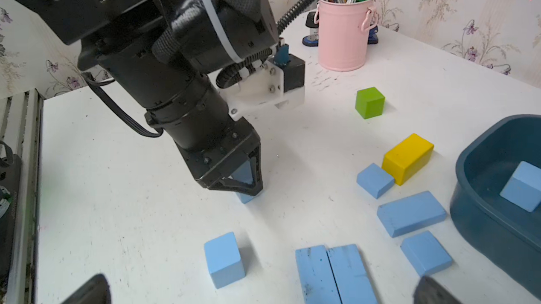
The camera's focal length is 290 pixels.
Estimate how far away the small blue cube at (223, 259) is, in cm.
25.6
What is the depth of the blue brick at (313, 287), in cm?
25.6
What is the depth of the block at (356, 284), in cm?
25.5
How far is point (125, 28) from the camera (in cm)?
18.5
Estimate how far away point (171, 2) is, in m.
0.176
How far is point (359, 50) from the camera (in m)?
0.523
